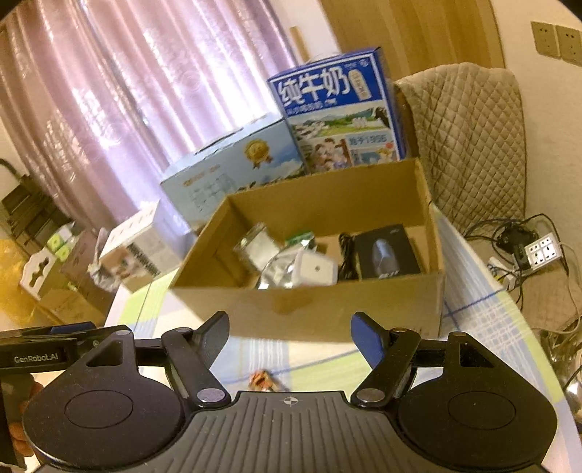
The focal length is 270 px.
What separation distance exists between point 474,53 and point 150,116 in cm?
144.7

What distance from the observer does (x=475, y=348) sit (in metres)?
0.07

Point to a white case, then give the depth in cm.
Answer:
(314, 271), 39.4 cm

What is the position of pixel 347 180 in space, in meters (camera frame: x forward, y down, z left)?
(0.400, -0.109, -0.086)

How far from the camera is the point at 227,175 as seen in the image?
509mm

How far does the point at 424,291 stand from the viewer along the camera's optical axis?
22.4 cm

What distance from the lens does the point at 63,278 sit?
2.953 ft

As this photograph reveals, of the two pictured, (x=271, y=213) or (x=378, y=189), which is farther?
(x=271, y=213)

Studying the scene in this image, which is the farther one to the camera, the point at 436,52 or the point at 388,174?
the point at 436,52

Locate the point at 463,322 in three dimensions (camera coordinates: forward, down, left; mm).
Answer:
(285, 89, -217)

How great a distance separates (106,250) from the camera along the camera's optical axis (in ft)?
1.82

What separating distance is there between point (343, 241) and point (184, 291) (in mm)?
257

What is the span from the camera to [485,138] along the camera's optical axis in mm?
544

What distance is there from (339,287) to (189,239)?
1.815ft

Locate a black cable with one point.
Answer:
(346, 254)

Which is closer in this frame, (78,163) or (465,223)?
(465,223)

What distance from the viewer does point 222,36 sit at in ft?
3.26

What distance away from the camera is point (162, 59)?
101.6 cm

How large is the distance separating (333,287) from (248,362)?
203 mm
